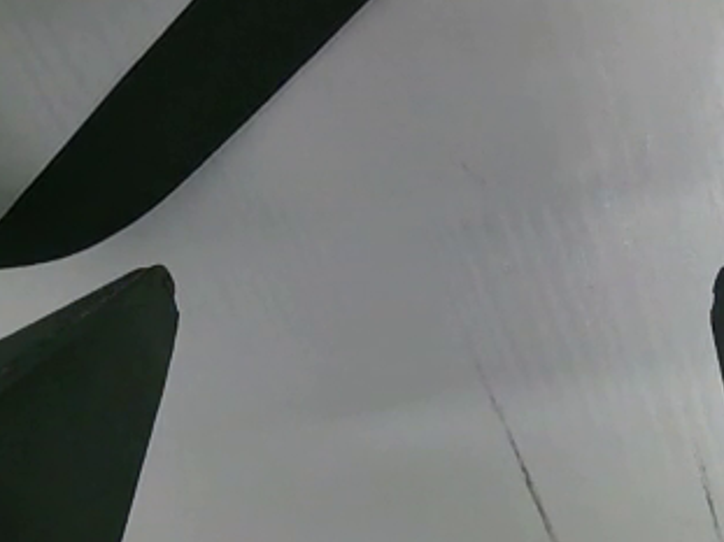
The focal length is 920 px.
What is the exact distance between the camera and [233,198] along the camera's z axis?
0.668 ft

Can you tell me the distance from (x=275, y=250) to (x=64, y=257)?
46 millimetres

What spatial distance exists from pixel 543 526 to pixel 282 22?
5.53 inches

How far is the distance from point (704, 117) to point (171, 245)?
12.0 cm

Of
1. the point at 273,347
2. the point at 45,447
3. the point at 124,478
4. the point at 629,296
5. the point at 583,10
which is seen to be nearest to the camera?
the point at 45,447

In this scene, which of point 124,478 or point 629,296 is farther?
point 629,296

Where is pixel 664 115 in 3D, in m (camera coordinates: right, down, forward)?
(0.061, -0.031, 0.177)

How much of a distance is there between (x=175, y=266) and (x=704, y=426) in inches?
5.05

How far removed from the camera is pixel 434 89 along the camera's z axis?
0.602 feet

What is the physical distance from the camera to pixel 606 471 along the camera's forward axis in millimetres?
223

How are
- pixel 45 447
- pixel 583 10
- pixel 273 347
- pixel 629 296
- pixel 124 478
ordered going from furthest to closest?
pixel 273 347 > pixel 629 296 > pixel 583 10 > pixel 124 478 > pixel 45 447

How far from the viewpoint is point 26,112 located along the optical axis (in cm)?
20.2

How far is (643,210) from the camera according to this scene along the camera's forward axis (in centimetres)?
18.8

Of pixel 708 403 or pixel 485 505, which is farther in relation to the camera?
pixel 485 505

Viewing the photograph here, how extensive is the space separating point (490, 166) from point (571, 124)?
0.063ft

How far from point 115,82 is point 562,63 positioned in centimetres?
9.4

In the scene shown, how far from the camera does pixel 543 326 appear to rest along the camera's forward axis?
0.676ft

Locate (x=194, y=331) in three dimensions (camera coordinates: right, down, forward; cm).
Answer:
(-3.9, 1.4, 22.2)

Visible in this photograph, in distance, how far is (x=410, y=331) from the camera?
21.2 centimetres

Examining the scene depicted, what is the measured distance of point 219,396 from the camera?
0.231 meters

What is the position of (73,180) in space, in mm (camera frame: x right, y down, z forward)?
(-63, -20, 206)

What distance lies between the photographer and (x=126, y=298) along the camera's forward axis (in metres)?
0.134

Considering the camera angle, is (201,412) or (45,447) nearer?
(45,447)
